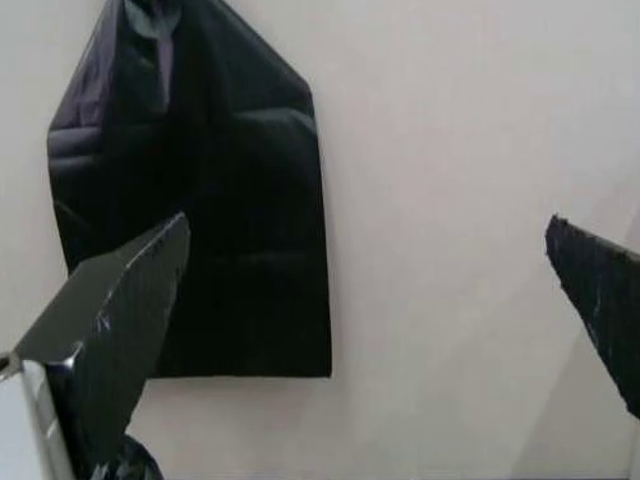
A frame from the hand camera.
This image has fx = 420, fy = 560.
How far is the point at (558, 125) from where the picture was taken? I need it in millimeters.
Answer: Looks like 423 millimeters.
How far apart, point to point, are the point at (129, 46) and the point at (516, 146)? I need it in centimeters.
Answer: I get 40.7 centimeters.
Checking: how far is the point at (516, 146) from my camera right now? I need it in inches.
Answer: It's roughly 17.0 inches from the lens.
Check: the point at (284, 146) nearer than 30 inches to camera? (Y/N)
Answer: Y
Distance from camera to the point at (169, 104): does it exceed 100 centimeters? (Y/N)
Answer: N
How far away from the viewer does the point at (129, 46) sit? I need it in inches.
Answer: About 16.3 inches from the camera.
